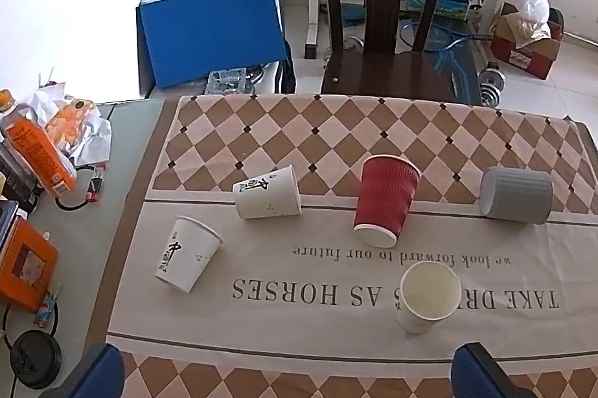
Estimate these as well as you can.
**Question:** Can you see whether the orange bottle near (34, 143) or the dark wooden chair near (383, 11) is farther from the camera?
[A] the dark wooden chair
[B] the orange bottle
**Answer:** [A]

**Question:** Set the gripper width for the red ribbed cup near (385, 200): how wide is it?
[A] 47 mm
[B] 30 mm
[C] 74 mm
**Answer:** [C]

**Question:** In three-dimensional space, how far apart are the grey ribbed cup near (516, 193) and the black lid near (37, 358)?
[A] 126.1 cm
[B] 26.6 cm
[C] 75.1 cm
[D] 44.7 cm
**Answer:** [C]

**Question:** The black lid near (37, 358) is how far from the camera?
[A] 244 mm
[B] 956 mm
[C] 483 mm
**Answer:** [C]

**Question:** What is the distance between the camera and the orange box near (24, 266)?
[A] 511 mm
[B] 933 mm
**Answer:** [A]

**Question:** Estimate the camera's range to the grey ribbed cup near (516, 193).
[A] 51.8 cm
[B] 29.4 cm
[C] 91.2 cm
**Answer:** [A]

